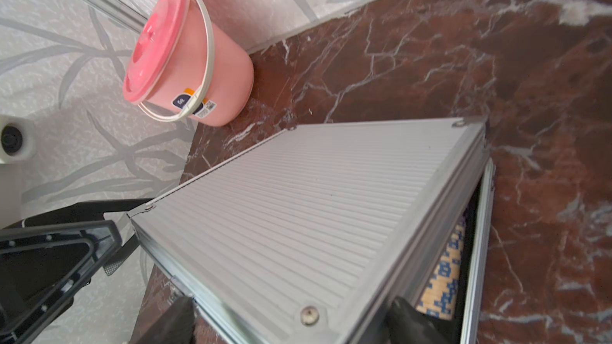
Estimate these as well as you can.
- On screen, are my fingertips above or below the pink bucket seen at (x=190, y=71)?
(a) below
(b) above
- a
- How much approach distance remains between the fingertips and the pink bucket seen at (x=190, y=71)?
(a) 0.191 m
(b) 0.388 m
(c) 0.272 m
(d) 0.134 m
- b
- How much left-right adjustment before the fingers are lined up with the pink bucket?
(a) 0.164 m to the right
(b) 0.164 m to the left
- b
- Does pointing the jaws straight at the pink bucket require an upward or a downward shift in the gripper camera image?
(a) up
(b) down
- a
